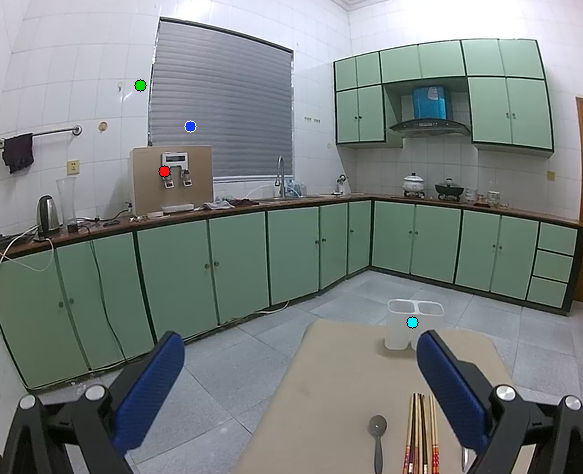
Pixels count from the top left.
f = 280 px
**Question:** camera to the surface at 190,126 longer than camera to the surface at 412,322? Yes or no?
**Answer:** Yes.

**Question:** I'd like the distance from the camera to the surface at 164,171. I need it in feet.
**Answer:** 5.1 ft.

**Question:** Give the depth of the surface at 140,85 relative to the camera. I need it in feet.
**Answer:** 5.2 ft.

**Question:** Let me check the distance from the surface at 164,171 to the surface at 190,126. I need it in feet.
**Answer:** 1.9 ft.

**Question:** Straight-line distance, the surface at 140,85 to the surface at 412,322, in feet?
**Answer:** 7.0 ft.

